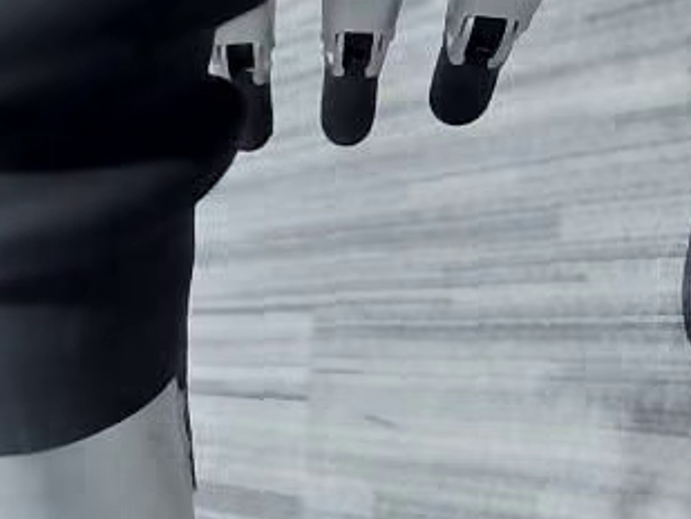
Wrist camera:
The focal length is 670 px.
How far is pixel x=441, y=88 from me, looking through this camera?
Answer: 17.6 centimetres
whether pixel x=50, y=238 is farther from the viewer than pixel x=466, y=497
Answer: No
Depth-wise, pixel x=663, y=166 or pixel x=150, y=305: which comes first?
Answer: Pixel x=150, y=305
